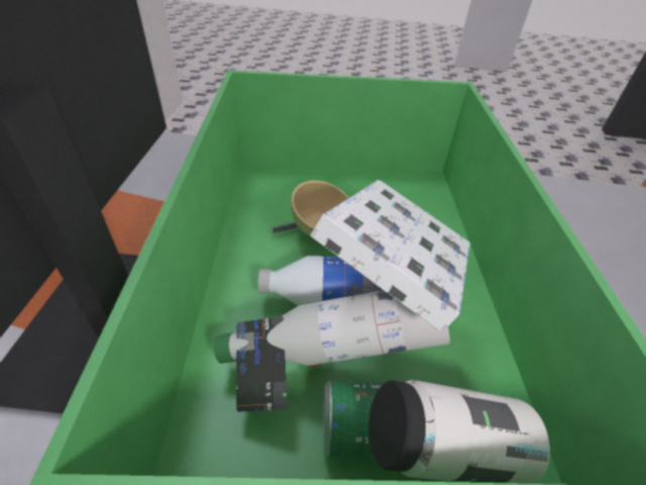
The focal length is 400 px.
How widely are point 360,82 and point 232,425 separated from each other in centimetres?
53.2

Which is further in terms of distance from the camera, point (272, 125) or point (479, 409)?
point (272, 125)

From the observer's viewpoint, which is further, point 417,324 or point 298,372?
point 298,372

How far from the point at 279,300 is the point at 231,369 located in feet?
0.36

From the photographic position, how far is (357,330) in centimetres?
36.9

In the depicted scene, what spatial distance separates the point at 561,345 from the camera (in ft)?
1.27

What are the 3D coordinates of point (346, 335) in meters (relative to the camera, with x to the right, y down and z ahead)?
(0.022, 0.086, 0.371)

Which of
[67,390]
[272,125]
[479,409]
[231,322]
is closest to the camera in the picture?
[479,409]

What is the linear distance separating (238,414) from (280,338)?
3.85 inches

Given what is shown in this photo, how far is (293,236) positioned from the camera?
0.61 m

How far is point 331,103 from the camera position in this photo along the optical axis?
67.8 centimetres

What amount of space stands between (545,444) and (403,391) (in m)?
0.12

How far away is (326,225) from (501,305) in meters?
0.31

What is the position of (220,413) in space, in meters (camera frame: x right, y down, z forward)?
(-0.105, 0.176, 0.413)

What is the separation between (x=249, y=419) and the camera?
1.344ft

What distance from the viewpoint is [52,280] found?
53.2 cm

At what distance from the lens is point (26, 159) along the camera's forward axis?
29.9cm

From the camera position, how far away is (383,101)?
67.5cm

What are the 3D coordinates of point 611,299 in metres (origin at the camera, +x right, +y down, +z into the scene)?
(0.237, 0.047, 0.329)

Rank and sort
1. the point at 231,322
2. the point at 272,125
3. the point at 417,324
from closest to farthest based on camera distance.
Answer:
the point at 417,324
the point at 231,322
the point at 272,125

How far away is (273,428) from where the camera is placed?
40.4 cm

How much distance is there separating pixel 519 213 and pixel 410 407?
30.3 centimetres
